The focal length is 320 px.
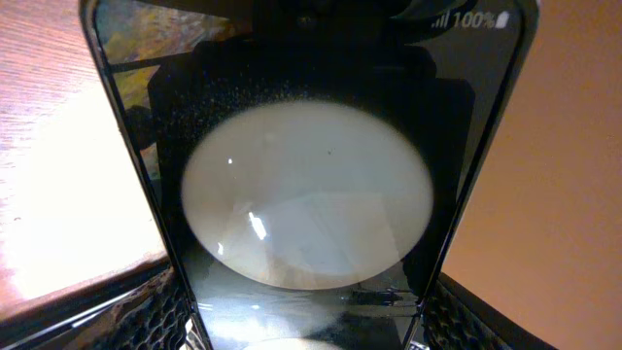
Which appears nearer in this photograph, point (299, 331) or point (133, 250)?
point (299, 331)

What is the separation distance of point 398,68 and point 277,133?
0.086ft

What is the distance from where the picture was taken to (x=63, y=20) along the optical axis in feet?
0.56

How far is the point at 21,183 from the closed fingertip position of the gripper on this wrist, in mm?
225

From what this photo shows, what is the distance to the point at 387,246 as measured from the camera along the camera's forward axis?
8.0cm

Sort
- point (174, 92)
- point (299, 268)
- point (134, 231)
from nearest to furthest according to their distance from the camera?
point (174, 92)
point (299, 268)
point (134, 231)

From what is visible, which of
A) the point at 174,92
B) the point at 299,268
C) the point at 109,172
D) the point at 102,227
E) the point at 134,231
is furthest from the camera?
the point at 134,231

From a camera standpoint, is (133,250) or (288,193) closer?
(288,193)

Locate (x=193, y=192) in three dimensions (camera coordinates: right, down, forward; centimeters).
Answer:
(-2.7, 0.4, 7.1)

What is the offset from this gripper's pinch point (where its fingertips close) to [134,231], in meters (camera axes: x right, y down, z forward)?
(-0.182, 0.024, 0.229)

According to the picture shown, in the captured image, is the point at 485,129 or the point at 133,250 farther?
the point at 133,250

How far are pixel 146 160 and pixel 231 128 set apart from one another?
2.1 cm

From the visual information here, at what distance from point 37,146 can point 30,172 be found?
2.1 cm

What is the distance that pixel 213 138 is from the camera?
0.213 feet

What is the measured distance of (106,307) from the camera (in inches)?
13.27

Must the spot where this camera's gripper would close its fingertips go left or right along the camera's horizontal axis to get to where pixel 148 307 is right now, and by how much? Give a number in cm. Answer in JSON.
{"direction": "left", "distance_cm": 3.8}

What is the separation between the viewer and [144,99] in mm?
61

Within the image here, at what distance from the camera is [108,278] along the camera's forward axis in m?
0.34

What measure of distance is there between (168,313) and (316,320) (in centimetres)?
4.2

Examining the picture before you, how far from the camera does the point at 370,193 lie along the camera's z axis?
0.234 feet

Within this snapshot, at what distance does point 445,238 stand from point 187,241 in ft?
0.21

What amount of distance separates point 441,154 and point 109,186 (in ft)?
0.92

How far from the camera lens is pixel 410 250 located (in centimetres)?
8.1

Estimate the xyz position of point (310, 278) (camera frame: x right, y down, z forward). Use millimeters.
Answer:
(0, 27, 85)

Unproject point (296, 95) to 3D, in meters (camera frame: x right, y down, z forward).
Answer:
(-0.003, -0.015, 0.061)

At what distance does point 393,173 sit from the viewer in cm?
6.9

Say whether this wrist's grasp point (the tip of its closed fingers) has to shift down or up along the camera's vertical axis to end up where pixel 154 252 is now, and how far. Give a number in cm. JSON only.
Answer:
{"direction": "down", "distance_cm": 5.8}
